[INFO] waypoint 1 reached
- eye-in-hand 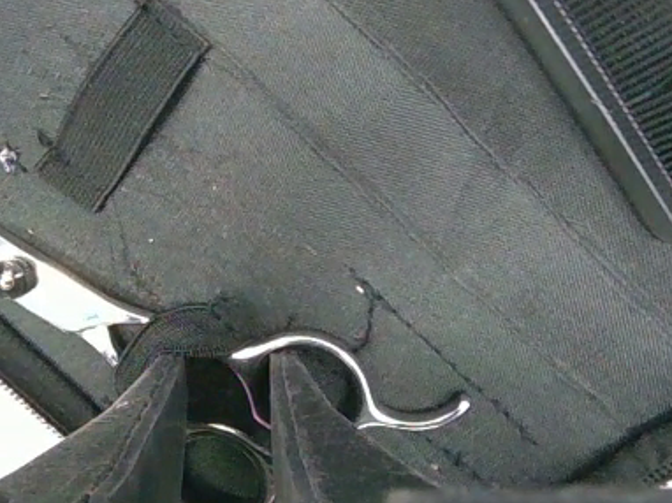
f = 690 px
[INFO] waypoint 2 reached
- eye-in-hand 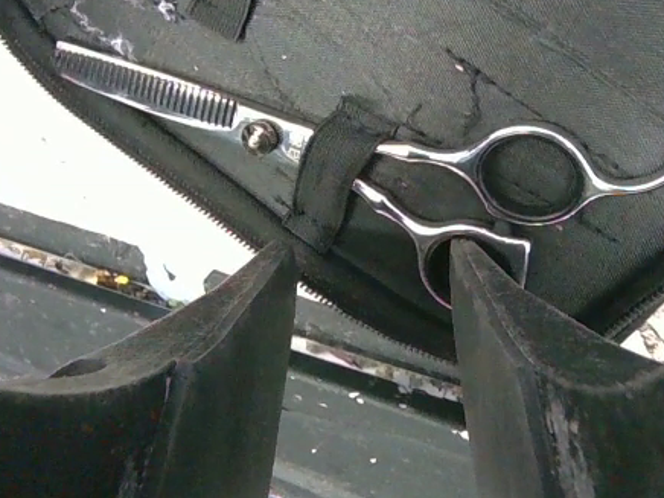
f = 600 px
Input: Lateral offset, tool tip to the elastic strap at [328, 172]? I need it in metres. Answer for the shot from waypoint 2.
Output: left by 0.011 metres
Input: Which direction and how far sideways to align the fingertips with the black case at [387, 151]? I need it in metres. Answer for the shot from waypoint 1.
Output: right by 0.033 metres
